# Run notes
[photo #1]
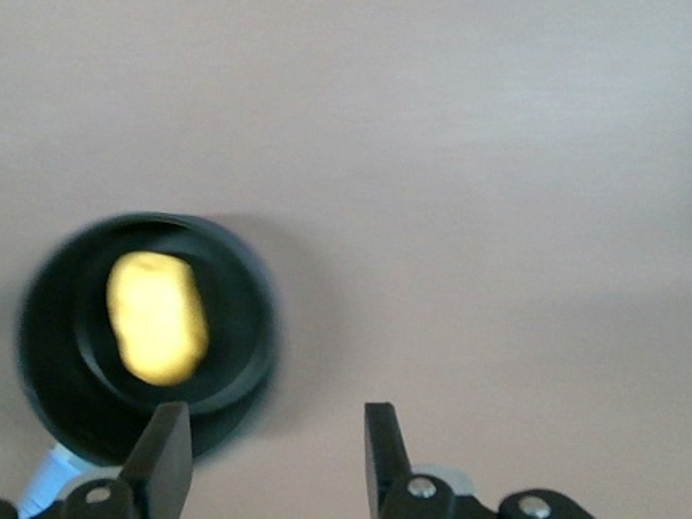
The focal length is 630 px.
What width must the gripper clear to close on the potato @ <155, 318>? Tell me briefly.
roughly 6 centimetres
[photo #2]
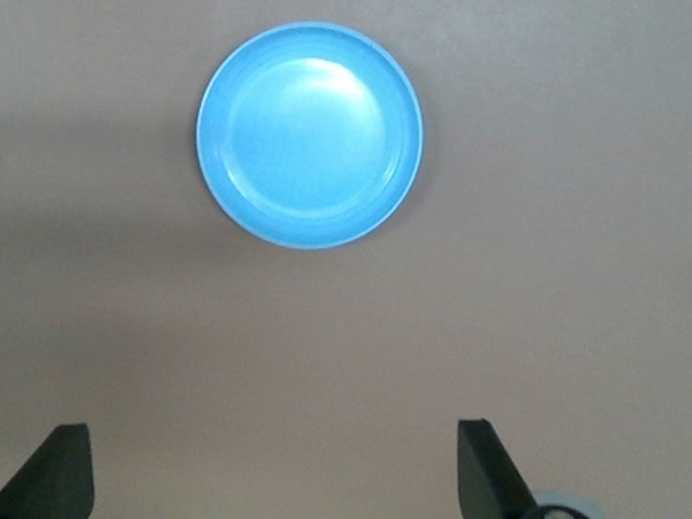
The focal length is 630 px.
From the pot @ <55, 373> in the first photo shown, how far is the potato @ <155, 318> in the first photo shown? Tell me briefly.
Just about 8 centimetres.
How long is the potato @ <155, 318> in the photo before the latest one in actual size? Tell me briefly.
About 10 centimetres, I think.
